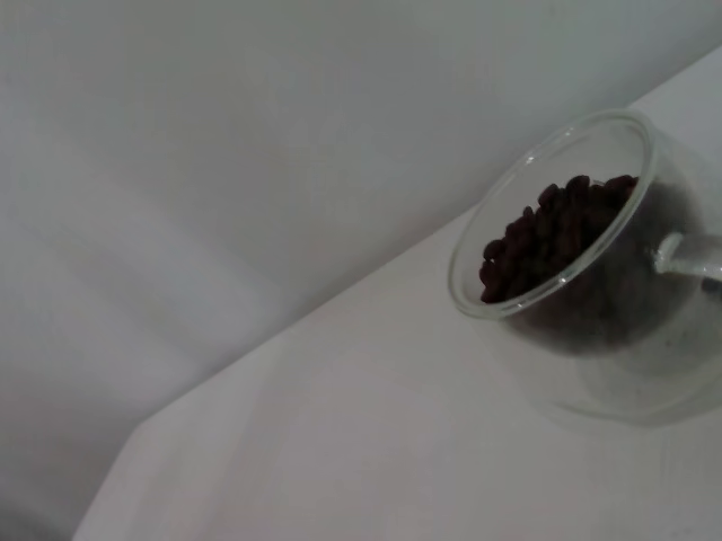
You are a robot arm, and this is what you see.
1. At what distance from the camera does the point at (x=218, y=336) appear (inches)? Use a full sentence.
The point at (x=218, y=336) is at a depth of 25.3 inches.
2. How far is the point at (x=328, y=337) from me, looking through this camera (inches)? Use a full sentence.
Looking through the camera, the point at (x=328, y=337) is about 21.9 inches away.
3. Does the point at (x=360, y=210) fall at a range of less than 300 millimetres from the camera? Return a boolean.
false
